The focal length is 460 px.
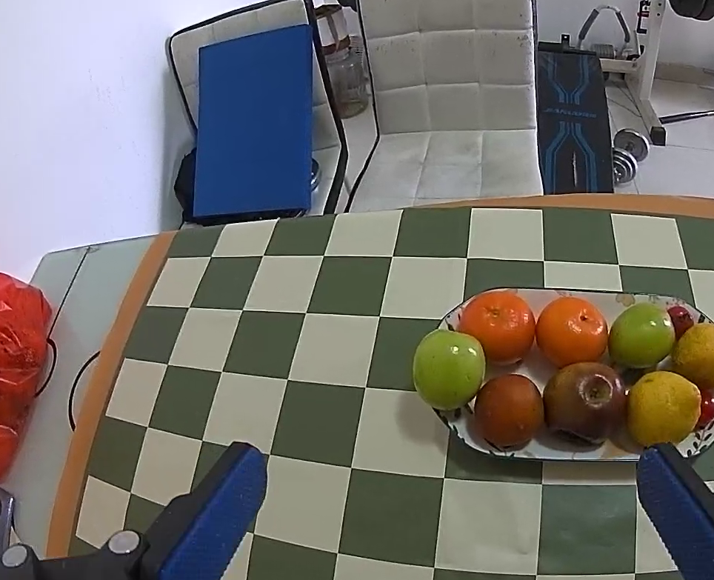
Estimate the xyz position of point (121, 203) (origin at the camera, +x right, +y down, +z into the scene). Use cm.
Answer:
(-56.0, -20.3, 95.5)

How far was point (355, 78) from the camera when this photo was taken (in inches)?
78.94

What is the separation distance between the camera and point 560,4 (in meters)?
1.59

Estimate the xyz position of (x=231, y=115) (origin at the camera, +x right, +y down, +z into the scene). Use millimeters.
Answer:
(-308, -403, 990)

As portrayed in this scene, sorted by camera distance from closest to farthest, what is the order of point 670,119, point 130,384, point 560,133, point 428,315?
point 428,315 → point 130,384 → point 560,133 → point 670,119

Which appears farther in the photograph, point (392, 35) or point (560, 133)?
point (560, 133)

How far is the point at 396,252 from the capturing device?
19.43 inches

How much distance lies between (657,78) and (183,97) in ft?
7.03

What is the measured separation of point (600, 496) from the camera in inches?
11.67

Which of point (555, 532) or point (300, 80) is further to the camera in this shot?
point (300, 80)

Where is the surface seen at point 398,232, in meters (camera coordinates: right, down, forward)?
(0.046, -0.065, 0.509)

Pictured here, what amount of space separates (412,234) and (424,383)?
0.711ft

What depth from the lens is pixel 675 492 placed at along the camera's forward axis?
7.4 cm

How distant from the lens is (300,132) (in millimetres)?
969

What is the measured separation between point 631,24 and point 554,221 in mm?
1851

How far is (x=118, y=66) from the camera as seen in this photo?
34.09 inches

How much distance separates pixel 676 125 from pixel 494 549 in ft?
6.53

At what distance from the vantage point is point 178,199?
3.769 feet

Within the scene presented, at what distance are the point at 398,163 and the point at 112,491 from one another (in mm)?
902

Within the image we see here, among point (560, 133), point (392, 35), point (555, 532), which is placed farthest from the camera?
point (560, 133)

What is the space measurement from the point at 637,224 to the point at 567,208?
83 millimetres

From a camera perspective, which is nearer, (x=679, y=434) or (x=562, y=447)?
(x=679, y=434)

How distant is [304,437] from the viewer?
1.306 ft
